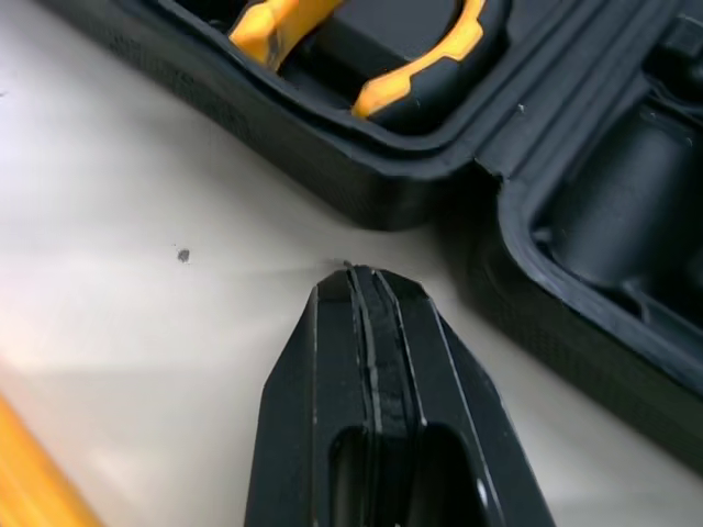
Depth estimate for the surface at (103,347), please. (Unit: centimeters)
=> approx. 9.1 cm
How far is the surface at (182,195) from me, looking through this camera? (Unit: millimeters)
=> approx. 106 mm
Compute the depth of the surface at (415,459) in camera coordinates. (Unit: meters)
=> approx. 0.055 m
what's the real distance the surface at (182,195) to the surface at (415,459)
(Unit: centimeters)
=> approx. 8.2 cm
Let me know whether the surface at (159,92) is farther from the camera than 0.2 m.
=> no
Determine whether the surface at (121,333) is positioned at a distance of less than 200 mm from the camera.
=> yes
